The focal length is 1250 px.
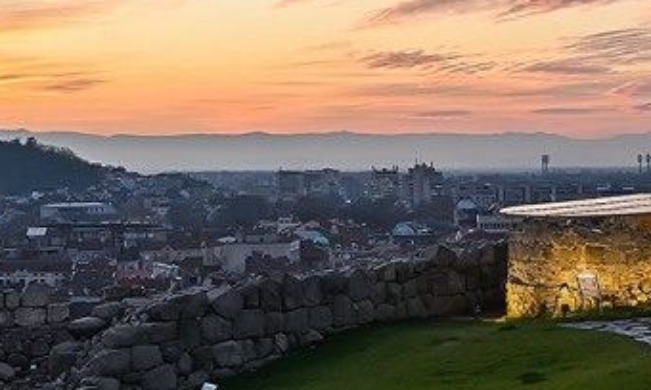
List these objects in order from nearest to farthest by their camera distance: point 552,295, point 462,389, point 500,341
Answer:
point 462,389, point 500,341, point 552,295

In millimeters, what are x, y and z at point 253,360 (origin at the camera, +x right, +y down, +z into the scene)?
(-1155, 2671, 20125)

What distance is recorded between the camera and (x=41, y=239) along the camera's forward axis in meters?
79.1

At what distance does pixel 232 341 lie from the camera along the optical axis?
19.9m

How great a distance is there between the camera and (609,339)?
17.9 meters

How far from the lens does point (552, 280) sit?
2220 cm

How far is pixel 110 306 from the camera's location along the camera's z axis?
858 inches

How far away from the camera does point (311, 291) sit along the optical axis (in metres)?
21.0

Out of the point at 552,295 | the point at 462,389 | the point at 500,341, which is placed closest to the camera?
the point at 462,389

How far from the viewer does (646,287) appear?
2189 cm

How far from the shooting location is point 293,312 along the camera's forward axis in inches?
817

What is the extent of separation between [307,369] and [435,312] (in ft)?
15.0

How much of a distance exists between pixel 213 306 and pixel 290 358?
157 centimetres

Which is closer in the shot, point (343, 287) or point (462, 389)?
point (462, 389)

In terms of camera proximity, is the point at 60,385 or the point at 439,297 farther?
the point at 439,297

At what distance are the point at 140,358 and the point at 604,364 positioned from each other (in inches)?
273

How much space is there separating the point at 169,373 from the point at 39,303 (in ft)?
11.1

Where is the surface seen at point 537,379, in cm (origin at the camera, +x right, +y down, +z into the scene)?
(269, 235, 1579)

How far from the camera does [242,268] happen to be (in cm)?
5269

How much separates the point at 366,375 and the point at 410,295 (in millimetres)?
5056

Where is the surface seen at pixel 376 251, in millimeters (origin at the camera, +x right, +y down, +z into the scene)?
(2276, 2539, 55994)

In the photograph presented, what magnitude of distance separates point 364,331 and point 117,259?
151 ft

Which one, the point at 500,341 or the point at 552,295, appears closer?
the point at 500,341
